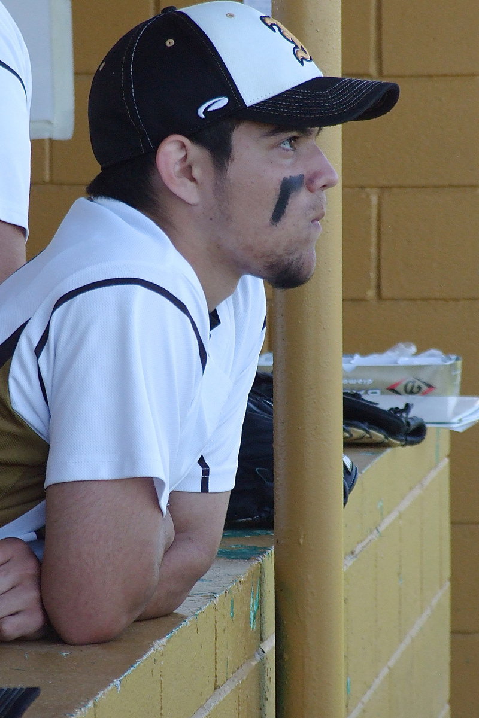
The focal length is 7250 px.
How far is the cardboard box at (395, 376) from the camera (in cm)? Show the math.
Opposite edges: (343, 376), (461, 377)
Physical span ~ 10.4 cm
Span in pixels = sqrt((461 - 343)**2 + (377 - 376)**2) = 118 px
Distance from the camera = focal length * physical span / span in pixels = 7250 * 10.4 / 118 = 639.0 cm
